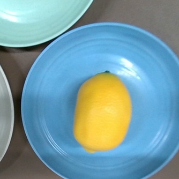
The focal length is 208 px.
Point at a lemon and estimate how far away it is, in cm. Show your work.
Pixel: (102, 112)
Endpoints: (99, 151), (107, 71)
Apparent span = √((107 - 99)² + (151 - 71)²) = 80 px
True span ≈ 8.5 cm
Depth = focal length × true span / apparent span = 208 × 8.5 / 80 = 22.1 cm
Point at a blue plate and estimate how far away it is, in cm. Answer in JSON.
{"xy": [156, 71], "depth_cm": 23.7}
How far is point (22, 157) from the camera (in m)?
0.297
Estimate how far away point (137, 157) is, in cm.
26.3
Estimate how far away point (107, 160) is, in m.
0.272
